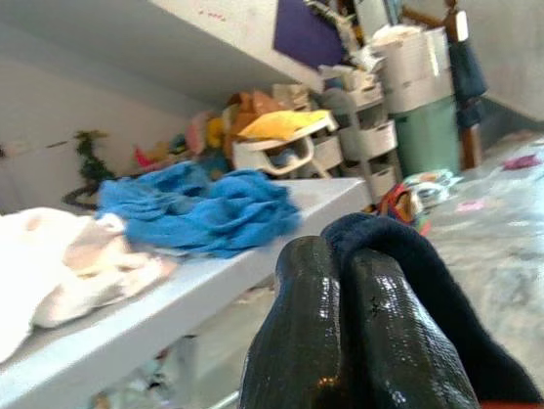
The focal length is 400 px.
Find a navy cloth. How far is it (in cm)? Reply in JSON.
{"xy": [171, 207], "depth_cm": 53.1}
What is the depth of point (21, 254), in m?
0.432
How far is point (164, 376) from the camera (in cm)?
77.2
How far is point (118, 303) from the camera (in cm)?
45.6
